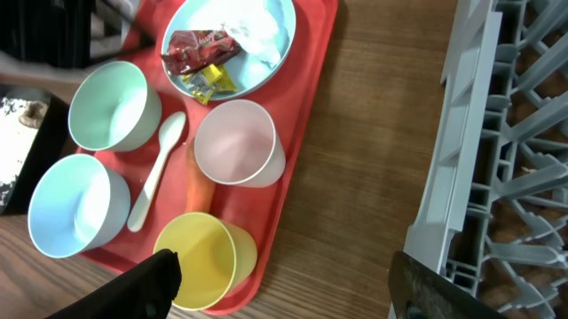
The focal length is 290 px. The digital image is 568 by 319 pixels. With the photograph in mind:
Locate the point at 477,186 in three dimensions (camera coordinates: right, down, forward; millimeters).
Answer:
(172, 24, 251)

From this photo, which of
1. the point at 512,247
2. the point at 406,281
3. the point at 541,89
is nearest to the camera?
the point at 406,281

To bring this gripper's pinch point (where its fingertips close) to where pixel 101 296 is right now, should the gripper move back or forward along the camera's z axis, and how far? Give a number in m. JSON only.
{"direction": "back", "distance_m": 0.033}

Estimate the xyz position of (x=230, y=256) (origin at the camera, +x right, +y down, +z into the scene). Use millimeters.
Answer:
(-54, 103, 303)

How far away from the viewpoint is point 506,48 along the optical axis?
10.38 inches

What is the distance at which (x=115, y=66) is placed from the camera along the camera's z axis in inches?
14.28

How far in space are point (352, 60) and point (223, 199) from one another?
220mm

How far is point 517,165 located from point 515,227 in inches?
2.18

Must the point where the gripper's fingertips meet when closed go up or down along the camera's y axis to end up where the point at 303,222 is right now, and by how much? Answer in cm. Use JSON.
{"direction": "down", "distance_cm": 3.2}

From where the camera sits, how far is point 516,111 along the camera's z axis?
27.0 cm

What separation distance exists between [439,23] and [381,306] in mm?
305

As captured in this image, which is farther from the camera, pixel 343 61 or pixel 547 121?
pixel 343 61

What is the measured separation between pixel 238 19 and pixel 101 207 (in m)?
0.293

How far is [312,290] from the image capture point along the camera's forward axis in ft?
0.923

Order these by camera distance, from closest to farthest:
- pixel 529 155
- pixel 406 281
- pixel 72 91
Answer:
1. pixel 406 281
2. pixel 529 155
3. pixel 72 91

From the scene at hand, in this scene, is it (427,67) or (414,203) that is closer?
(414,203)

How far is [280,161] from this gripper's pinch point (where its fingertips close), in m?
0.183

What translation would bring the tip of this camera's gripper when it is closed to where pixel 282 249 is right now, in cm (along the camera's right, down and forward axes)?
(0.2, 5.9, 20.4)

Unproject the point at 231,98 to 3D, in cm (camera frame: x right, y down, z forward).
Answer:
(-6.2, -7.4, 35.5)

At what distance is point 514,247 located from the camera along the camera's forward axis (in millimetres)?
204

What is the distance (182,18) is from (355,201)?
33.7 cm

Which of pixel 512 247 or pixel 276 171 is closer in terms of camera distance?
pixel 512 247

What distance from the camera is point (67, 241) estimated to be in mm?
346

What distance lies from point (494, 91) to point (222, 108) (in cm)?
26.1

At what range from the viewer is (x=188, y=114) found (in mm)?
373

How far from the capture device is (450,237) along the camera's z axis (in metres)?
0.189

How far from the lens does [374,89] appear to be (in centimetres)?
31.9
